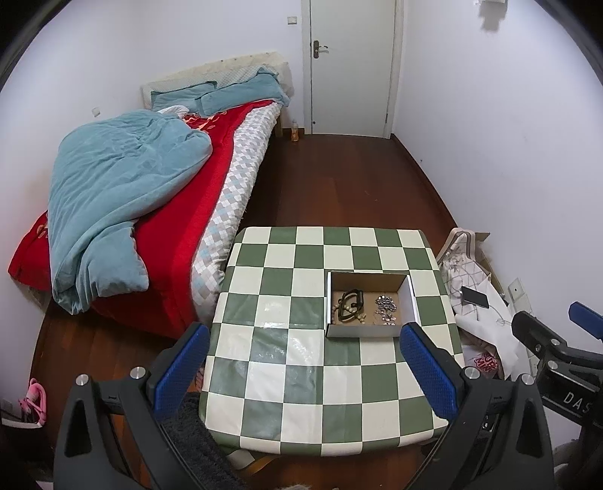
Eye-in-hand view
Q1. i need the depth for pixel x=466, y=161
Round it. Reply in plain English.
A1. The camera's distance to pixel x=466, y=161 comes out to 1.02 meters.

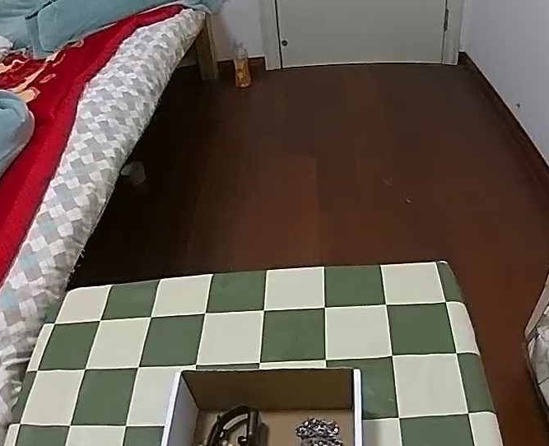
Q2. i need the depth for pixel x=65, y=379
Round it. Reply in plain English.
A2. The camera's distance to pixel x=65, y=379 comes out to 0.58 meters.

